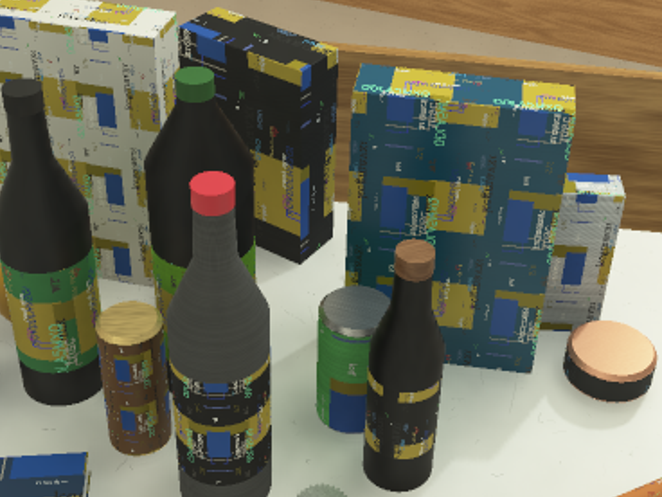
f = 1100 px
- Can you tell me whether the surface at (x=643, y=247) or the bottle at (x=45, y=258) is closer to the camera?
(A) the surface at (x=643, y=247) (B) the bottle at (x=45, y=258)
- B
- Does the camera see the surface at (x=265, y=422) from a shorter distance than the surface at (x=135, y=162)?
(A) Yes (B) No
- A
- Measure how far the bottle at (x=45, y=258) and the surface at (x=191, y=283) are from each other.
(A) 36.2 cm (B) 8.6 cm (C) 4.2 cm (D) 17.6 cm
- D
- What distance is the can at (x=134, y=377) from the camera at?
(A) 90.1 cm (B) 219.4 cm (C) 342.4 cm (D) 140.6 cm
- A
- how far between the surface at (x=643, y=247) and the can at (x=134, y=377)
(A) 95.1 cm (B) 149.2 cm (C) 38.6 cm (D) 60.6 cm
- D
- camera to the surface at (x=53, y=137) distance pls
(A) 205.4 cm (B) 106.0 cm
- B
- Need the farther of the surface at (x=535, y=265) and the surface at (x=191, y=283) from the camera.
(A) the surface at (x=535, y=265) (B) the surface at (x=191, y=283)
- A
